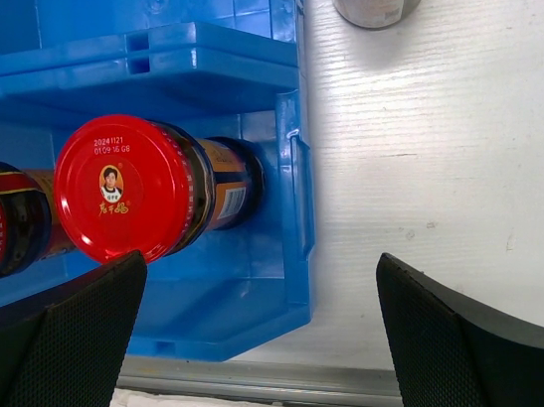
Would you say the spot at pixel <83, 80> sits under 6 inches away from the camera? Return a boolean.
false
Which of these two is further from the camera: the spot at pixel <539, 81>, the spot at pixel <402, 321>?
spot at pixel <539, 81>
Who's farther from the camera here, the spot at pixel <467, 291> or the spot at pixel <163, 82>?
spot at pixel <467, 291>
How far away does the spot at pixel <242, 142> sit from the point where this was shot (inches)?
11.2
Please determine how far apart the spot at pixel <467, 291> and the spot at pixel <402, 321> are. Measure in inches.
6.7
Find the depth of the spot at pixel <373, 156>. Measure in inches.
10.6
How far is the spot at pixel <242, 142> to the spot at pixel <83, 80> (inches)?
4.5
